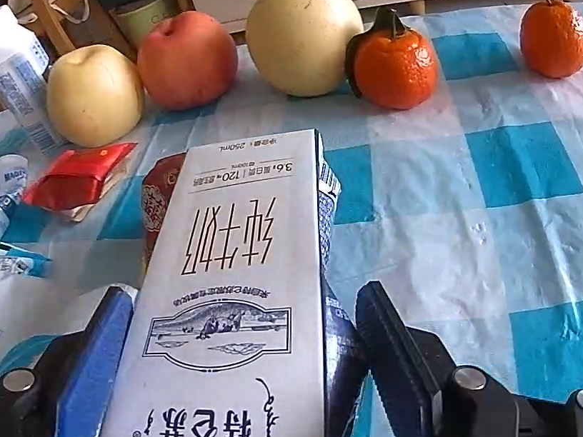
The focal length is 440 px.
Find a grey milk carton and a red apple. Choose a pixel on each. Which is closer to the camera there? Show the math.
Grey milk carton: at (228, 419), depth ≈ 8.0 cm
Red apple: at (188, 58), depth ≈ 30.3 cm
Compare the depths: 8.0 < 30.3
Closer: grey milk carton
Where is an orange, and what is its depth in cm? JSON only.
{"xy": [554, 32], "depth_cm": 20.9}
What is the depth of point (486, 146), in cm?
21.2
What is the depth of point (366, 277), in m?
0.184
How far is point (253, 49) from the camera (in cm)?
29.1
